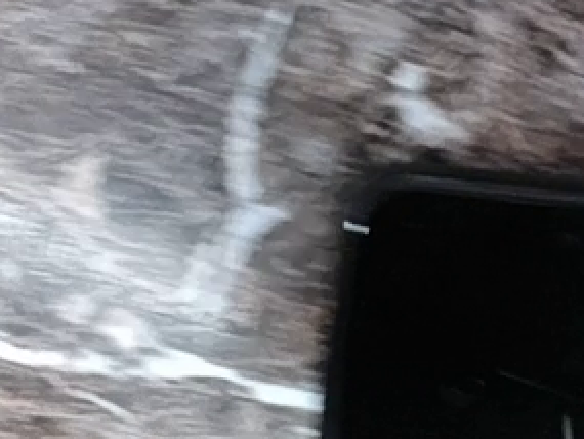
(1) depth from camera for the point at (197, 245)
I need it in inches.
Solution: approximately 6.2 inches
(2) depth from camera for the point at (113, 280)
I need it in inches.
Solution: approximately 6.4 inches
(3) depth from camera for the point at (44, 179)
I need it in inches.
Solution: approximately 6.3 inches
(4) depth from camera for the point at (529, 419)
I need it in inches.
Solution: approximately 5.7 inches
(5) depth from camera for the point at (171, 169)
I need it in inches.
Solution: approximately 6.1 inches
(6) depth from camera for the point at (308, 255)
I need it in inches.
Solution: approximately 6.1 inches
